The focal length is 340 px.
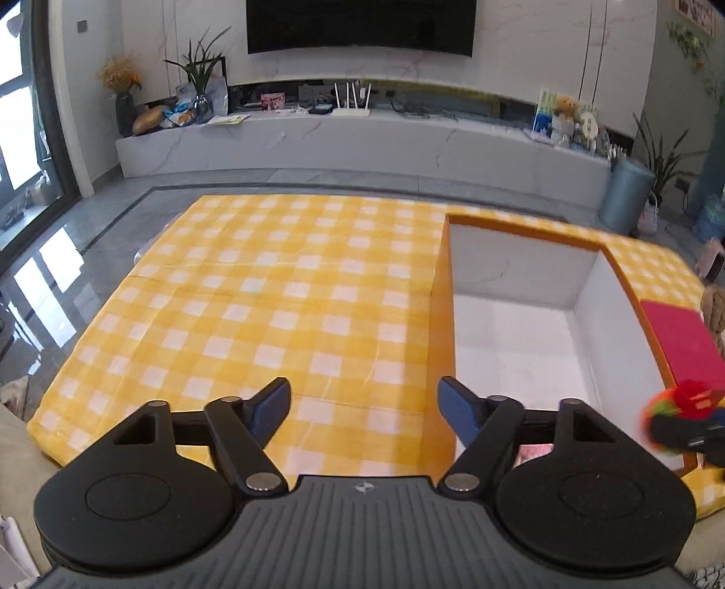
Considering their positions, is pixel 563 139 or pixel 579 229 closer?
pixel 579 229

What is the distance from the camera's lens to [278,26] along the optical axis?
1.27 metres

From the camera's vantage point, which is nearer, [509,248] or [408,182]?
[509,248]

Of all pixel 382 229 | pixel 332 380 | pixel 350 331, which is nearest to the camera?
pixel 332 380

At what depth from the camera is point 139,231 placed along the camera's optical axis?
4.276 feet

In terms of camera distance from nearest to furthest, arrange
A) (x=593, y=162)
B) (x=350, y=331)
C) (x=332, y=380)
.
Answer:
(x=332, y=380), (x=350, y=331), (x=593, y=162)

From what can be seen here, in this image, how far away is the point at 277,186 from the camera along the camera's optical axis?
1562mm

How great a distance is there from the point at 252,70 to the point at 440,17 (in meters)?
1.06

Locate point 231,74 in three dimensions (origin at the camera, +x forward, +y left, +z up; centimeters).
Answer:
(154.5, 77.1, 133.3)

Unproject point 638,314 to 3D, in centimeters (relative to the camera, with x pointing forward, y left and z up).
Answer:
(25.7, -27.3, -1.1)

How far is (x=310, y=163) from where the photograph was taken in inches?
66.12

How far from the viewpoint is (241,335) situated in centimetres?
37.3

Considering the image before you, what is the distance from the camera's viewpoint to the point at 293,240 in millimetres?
512

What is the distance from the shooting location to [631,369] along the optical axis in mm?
251

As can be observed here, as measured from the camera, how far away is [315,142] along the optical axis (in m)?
1.59

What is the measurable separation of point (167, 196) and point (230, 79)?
789 millimetres

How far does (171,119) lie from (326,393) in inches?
79.71

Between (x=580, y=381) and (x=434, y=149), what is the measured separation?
1.50m

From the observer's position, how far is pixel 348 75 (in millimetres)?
1531

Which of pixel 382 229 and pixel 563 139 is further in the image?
pixel 563 139

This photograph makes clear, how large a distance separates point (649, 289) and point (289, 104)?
1888 millimetres

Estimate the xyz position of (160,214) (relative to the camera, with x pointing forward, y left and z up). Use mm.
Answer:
(1408, 988, 433)

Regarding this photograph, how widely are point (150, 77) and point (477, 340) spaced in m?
2.39
